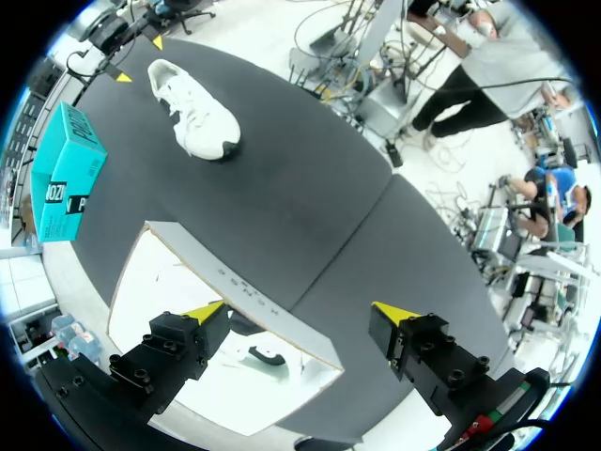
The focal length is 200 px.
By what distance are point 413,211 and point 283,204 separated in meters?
0.266

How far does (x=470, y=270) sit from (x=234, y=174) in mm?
615

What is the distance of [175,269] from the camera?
0.280 metres

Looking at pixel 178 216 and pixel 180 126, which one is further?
pixel 178 216

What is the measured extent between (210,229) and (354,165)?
0.290 meters

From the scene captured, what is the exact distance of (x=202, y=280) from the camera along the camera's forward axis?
0.229 metres

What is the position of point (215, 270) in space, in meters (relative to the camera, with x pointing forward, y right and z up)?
(0.280, -0.133, -0.060)

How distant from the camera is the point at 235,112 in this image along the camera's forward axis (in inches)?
12.96

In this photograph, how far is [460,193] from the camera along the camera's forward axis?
3.989 ft

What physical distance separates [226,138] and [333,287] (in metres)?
0.320

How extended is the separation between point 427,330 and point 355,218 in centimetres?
29.7

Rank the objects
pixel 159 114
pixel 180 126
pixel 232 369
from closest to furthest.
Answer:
pixel 232 369
pixel 180 126
pixel 159 114

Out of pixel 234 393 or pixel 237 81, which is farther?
pixel 237 81

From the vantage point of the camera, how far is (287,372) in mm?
255

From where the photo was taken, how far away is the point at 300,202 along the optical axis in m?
0.344

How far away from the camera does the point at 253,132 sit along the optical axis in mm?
334

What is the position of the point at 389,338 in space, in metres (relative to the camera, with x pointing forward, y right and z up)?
(0.084, 0.045, -0.055)

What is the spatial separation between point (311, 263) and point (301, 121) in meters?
0.269

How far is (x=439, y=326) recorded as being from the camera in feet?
0.217

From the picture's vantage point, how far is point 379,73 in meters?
0.854

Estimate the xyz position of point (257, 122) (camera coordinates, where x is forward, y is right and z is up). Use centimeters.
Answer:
(33.4, -8.5, 20.9)

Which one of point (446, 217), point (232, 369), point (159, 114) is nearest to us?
point (232, 369)

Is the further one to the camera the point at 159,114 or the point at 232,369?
the point at 159,114
